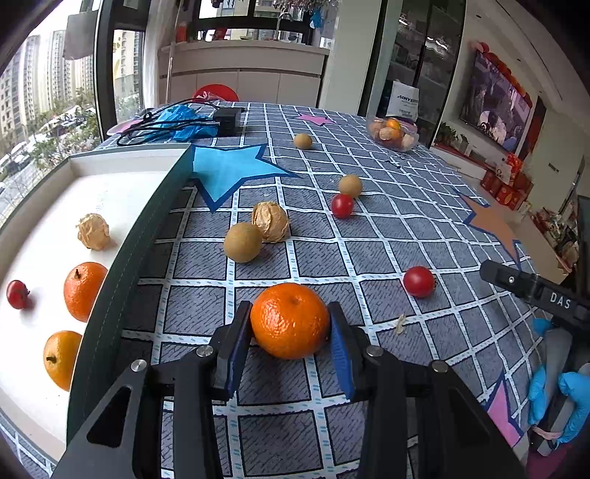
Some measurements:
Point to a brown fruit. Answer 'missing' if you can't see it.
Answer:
<242, 242>
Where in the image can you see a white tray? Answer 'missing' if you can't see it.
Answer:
<122, 162>
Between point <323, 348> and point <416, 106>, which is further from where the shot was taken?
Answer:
point <416, 106>
